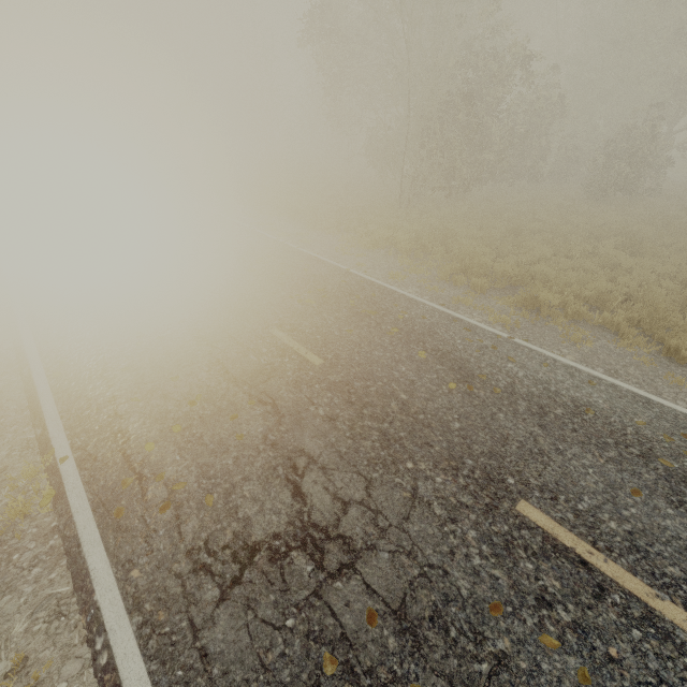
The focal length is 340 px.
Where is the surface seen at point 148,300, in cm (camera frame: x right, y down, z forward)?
(-445, -99, 784)

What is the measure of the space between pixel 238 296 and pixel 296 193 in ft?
39.7

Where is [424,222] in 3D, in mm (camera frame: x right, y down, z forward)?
(3410, -5081, 14453)

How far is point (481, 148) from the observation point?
16672mm

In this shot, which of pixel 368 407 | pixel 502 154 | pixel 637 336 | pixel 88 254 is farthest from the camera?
pixel 502 154

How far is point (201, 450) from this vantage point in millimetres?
4469

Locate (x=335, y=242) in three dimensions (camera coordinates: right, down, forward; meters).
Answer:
(-0.29, -3.71, 12.58)

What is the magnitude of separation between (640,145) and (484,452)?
22027 mm

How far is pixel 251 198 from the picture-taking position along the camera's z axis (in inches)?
674

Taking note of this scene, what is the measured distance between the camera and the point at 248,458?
4.36 m

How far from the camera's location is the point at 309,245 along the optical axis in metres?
12.2

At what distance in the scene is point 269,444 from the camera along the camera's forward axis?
4.53 m

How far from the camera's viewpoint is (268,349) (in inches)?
248

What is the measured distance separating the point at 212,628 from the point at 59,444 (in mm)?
3293

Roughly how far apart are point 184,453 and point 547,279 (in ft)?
33.6

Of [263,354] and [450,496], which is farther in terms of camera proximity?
[263,354]

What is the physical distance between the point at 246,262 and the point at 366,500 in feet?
26.0

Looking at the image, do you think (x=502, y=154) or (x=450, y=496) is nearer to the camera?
(x=450, y=496)

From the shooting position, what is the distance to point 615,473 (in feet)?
14.0

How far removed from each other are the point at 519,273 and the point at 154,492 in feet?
31.8

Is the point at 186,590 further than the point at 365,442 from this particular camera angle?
No

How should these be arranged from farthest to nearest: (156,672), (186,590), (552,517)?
(552,517)
(186,590)
(156,672)

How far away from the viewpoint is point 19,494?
3885 millimetres
